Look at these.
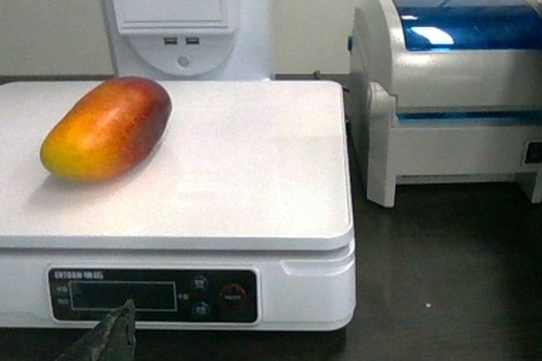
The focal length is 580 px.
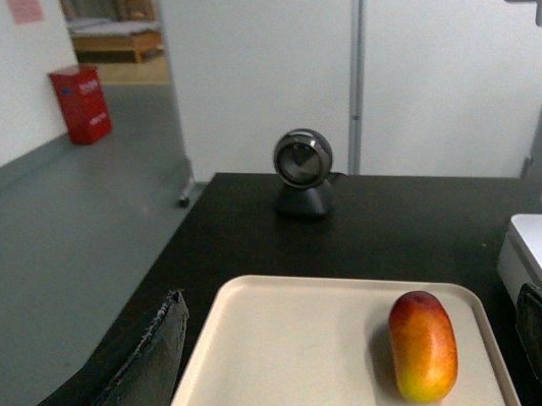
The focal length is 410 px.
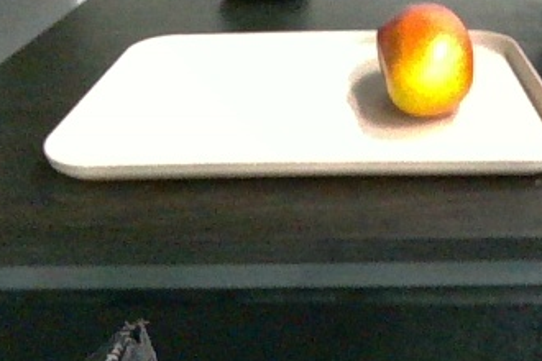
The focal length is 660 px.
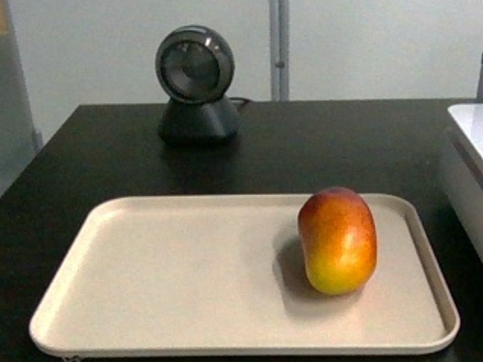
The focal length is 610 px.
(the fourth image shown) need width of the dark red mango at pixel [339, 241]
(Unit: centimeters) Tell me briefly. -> About 5.8 cm across.
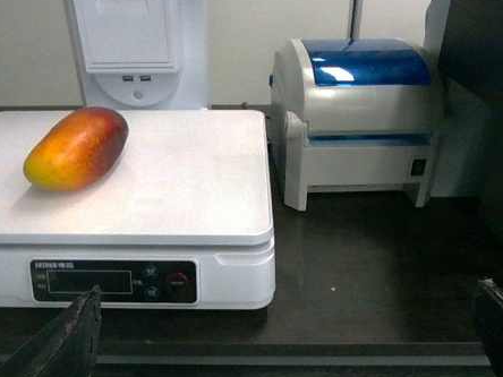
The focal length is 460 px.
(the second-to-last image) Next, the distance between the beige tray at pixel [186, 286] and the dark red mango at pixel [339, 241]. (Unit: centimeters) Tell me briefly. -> 12.8 cm
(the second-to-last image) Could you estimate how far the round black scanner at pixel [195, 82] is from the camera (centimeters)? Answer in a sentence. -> That's 71.2 cm.
